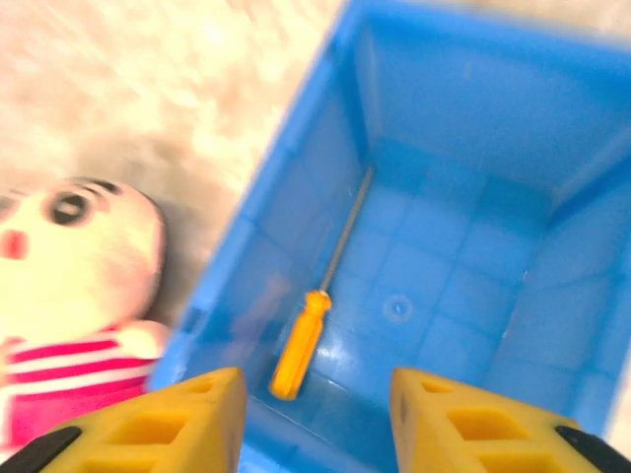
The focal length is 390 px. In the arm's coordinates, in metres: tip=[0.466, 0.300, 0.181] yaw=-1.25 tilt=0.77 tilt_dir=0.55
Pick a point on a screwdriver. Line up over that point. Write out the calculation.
Screwdriver: pixel (304, 337)
Spot straight below the gripper: (369, 370)
Error right in the image ≈ -0.039 m
Error up in the image ≈ 0.019 m
Image right, in the arm's axes = (cos(yaw), sin(yaw)) = (cos(-1.25), sin(-1.25)) = (0.315, -0.949)
Image up, in the arm's axes = (-sin(yaw), cos(yaw)) = (0.949, 0.315)
Move = error right · image right + error up · image up = -0.039 · (0.315, -0.949) + 0.019 · (0.949, 0.315) = (0.006, 0.043) m
Target = tip + move = (0.466, 0.300) + (0.006, 0.043) = (0.472, 0.343) m
Length of the move = √(0.006² + 0.043²) = 0.043 m
Already lined up (within 0.02 m)? 0.043 ≥ 0.02, so no
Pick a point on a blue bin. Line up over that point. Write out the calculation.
Blue bin: pixel (463, 128)
Spot straight below the gripper: (369, 370)
Error right in the image ≈ 0.065 m
Error up in the image ≈ 0.135 m
Image right, in the arm's axes = (cos(yaw), sin(yaw)) = (cos(-1.25), sin(-1.25)) = (0.315, -0.949)
Image up, in the arm's axes = (-sin(yaw), cos(yaw)) = (0.949, 0.315)
Move = error right · image right + error up · image up = 0.065 · (0.315, -0.949) + 0.135 · (0.949, 0.315) = (0.149, -0.019) m
Target = tip + move = (0.466, 0.300) + (0.149, -0.019) = (0.615, 0.281) m
Length of the move = √(0.149² + (-0.019)²) = 0.150 m
Already lined up (within 0.02 m)? 0.150 ≥ 0.02, so no
